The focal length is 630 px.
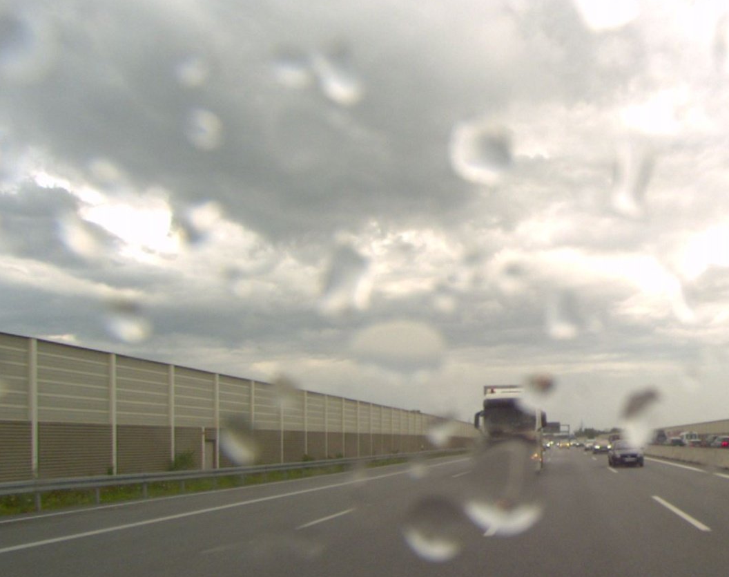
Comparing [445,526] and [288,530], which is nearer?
[445,526]

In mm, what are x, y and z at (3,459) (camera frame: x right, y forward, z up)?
(-11621, 25317, -6056)

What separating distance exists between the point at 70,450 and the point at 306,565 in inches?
865

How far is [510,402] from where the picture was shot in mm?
25528

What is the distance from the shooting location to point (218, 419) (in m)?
38.1

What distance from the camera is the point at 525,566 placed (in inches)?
288

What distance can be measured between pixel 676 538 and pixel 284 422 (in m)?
38.8

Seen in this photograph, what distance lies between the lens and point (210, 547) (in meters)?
11.2

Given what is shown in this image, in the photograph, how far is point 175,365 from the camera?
35.1 metres

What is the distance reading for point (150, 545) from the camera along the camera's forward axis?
11.9 meters

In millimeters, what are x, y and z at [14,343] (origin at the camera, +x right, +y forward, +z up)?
(-11453, 26890, -2325)

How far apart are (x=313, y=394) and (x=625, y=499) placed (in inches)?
1487

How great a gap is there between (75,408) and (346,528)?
19.7 metres

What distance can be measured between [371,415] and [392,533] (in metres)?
53.0

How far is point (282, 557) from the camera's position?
9481mm

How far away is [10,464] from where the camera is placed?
25.5 metres

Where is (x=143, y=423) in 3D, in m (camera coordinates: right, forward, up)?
(-9.51, 32.46, -6.30)

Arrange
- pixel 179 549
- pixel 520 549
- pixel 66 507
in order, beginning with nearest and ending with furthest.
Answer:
pixel 520 549
pixel 179 549
pixel 66 507

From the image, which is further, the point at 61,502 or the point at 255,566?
the point at 61,502

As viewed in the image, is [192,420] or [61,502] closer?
[61,502]

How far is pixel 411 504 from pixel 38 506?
10.4 meters

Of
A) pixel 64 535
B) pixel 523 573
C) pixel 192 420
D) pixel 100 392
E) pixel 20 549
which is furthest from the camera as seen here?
pixel 192 420

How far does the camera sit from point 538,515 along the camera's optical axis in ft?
40.3
